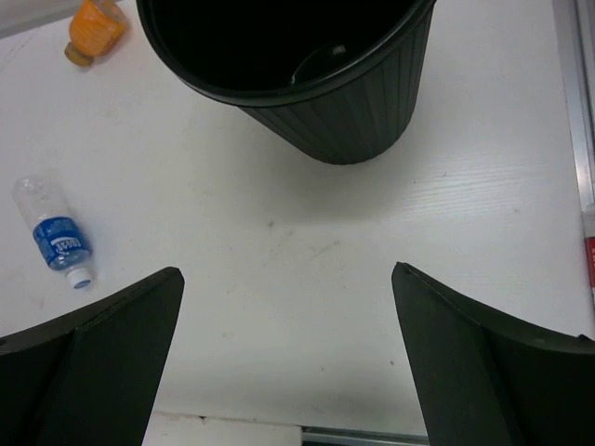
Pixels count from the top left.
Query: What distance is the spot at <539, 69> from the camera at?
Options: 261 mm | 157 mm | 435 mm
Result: 435 mm
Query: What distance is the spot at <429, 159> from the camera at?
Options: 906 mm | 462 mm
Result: 462 mm
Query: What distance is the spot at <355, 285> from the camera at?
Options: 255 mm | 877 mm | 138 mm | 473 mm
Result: 473 mm
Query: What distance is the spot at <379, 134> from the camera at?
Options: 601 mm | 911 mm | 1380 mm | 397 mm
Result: 397 mm
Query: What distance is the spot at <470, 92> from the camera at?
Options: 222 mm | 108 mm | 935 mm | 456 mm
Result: 456 mm
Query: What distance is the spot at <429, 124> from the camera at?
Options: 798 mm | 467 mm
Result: 467 mm
